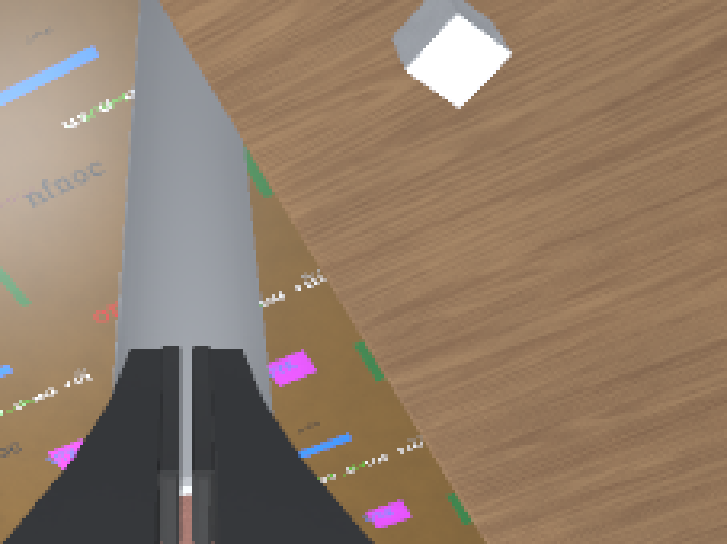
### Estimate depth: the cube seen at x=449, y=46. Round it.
35 cm from the camera.

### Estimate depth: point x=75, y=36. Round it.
109 cm from the camera.

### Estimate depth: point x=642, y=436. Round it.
53 cm from the camera.

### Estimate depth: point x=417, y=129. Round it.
40 cm from the camera.

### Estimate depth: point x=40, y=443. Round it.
147 cm from the camera.

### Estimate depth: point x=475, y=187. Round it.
42 cm from the camera.

